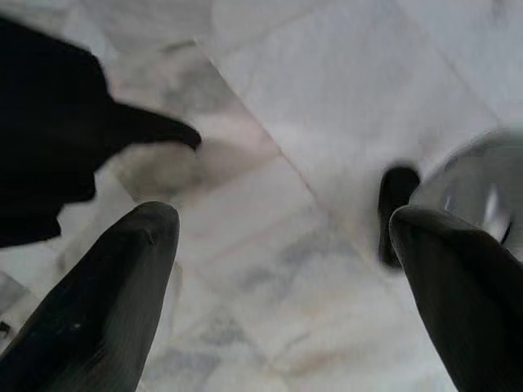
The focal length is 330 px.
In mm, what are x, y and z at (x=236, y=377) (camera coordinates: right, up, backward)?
(-59, -372, -682)

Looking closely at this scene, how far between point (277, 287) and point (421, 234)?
59.4cm

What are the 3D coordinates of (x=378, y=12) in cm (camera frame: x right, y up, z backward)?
(20.1, 33.0, -59.0)

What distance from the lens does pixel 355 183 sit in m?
0.611

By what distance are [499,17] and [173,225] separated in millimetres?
692

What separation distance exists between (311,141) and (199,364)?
0.514 meters

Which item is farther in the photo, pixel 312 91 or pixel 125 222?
pixel 312 91

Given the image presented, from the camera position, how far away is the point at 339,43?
0.605 meters

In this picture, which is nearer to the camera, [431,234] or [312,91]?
[431,234]

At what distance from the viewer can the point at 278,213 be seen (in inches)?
25.26

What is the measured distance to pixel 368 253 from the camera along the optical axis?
61.3 centimetres

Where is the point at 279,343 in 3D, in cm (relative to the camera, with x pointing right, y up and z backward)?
(2.9, -29.2, -66.0)

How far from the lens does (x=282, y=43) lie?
62.5 centimetres

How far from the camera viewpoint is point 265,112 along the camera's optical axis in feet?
2.091

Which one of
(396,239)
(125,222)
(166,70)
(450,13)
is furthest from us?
(166,70)

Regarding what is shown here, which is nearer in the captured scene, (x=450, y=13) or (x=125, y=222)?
(x=125, y=222)

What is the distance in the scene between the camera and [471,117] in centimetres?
57.2

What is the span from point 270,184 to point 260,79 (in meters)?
0.203

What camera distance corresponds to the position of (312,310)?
25.27 inches

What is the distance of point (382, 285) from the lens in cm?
61.3

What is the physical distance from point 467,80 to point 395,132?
0.479 ft

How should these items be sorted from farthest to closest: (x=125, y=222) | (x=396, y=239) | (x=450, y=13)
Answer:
(x=450, y=13)
(x=396, y=239)
(x=125, y=222)

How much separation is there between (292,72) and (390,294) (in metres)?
0.452
